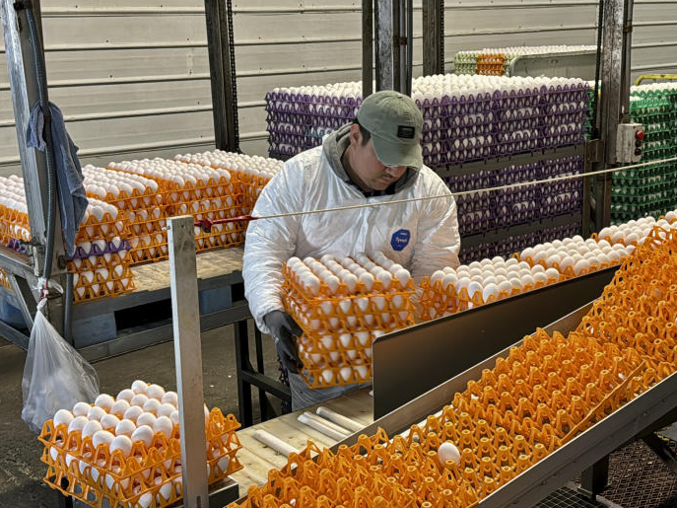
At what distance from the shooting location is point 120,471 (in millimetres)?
2050

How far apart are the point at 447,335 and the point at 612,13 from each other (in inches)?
164

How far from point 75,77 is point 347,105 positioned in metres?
3.46

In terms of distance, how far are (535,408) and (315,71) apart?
738cm

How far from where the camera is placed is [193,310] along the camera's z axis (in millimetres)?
1841

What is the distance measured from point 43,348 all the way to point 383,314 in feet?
4.99

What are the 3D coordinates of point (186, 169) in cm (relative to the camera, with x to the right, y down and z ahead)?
(-87, -49, 477)

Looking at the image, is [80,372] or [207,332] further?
[207,332]

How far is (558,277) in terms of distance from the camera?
327 cm

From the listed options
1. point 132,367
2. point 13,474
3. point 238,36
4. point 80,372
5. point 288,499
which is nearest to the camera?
point 288,499

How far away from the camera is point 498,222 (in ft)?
19.3

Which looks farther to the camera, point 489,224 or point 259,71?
point 259,71

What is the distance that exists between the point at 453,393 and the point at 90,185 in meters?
2.53

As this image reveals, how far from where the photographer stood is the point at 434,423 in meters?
2.29

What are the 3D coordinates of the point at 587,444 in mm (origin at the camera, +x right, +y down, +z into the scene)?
(667, 509, 2169)

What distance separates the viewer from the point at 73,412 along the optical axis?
2.46m

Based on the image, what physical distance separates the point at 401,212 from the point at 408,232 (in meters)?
0.10

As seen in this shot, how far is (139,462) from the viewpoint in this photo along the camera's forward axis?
2064 millimetres

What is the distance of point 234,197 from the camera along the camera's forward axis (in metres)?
4.70

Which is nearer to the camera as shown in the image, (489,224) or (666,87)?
(489,224)

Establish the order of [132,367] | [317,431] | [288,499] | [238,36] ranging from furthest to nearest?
[238,36] → [132,367] → [317,431] → [288,499]

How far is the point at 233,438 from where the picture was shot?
2.29 m

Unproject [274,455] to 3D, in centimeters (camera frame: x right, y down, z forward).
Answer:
(-20, 63, 258)
